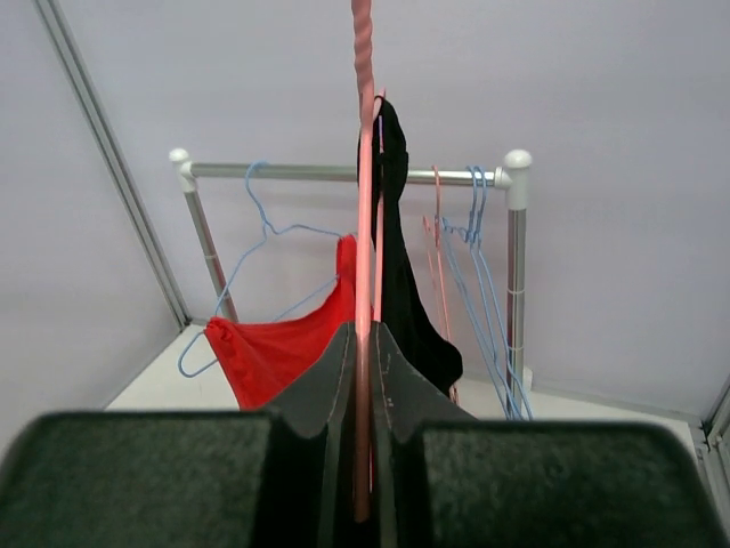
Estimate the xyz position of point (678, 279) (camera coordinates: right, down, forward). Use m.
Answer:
(0.478, -0.001, 0.676)

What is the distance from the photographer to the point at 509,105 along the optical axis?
2.066 ft

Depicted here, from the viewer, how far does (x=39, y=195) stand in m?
0.82

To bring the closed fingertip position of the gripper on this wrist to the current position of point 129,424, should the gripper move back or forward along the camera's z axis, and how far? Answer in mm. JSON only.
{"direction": "back", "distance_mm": 116}

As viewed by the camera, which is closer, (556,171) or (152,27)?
(556,171)

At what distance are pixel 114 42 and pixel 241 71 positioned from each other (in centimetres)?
26.5

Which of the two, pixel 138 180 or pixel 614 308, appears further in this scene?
pixel 138 180

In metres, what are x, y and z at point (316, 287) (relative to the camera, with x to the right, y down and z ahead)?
(-0.107, 0.016, 0.962)

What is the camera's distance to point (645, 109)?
0.57m

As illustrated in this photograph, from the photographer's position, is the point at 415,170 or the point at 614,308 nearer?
the point at 415,170

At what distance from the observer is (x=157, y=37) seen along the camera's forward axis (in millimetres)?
763

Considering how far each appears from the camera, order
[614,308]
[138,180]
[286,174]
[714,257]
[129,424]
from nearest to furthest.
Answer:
[129,424] → [286,174] → [714,257] → [614,308] → [138,180]

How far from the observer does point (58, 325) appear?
893 millimetres

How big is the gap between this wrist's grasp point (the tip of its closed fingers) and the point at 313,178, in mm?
457

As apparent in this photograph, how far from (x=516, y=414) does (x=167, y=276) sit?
87.9cm

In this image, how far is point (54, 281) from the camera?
874 millimetres

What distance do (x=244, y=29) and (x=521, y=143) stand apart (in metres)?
0.47

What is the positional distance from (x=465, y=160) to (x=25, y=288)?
831 mm

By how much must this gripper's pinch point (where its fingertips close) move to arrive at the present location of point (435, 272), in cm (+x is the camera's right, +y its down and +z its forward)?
(12.9, -3.1, 67.8)

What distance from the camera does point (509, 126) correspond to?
645mm

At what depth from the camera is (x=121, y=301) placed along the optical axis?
102.6 cm

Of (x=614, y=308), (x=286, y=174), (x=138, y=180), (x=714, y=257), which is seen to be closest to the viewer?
(x=286, y=174)

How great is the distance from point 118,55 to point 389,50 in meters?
0.53

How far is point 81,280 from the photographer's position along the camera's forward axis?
3.043ft

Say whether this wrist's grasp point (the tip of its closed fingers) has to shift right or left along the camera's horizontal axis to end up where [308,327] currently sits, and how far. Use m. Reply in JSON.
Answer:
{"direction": "left", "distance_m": 0.093}

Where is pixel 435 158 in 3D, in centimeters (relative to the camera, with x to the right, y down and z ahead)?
(11.0, -19.4, 71.0)

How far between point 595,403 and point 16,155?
3.780ft
